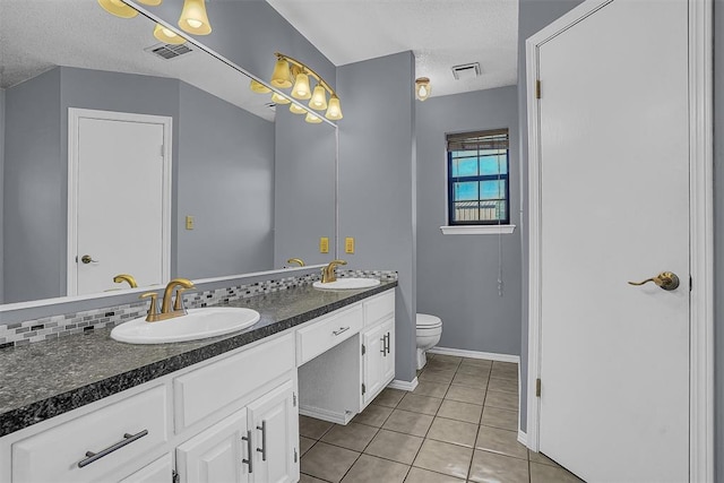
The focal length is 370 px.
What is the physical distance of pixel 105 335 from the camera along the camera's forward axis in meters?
1.21

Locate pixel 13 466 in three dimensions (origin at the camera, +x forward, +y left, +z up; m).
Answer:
(0.70, 0.66, -0.43)

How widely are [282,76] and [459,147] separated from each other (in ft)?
6.62

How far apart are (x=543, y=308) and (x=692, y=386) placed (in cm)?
67

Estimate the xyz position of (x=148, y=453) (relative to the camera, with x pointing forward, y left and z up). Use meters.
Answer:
(0.94, 0.54, -0.54)

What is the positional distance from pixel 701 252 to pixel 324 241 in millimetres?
2117

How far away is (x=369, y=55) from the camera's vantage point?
287 centimetres

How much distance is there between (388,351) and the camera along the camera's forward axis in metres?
2.62

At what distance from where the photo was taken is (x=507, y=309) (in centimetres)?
339

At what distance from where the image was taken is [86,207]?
131 cm

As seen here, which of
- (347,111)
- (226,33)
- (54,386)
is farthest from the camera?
(347,111)

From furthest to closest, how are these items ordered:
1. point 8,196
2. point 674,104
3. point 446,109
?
point 446,109 → point 674,104 → point 8,196

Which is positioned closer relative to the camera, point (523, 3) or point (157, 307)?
point (157, 307)

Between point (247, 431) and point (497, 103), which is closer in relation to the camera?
point (247, 431)

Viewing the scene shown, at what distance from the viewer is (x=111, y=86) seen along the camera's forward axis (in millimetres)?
1381

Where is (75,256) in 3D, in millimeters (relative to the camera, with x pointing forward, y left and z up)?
(1292, 998, -51)

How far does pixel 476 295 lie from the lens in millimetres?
3502

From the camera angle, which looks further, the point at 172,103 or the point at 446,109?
the point at 446,109

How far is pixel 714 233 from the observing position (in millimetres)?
1263

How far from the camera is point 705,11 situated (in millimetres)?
1270

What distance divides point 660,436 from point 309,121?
99.8 inches

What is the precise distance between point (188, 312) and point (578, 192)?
5.88 feet

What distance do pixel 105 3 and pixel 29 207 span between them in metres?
0.81
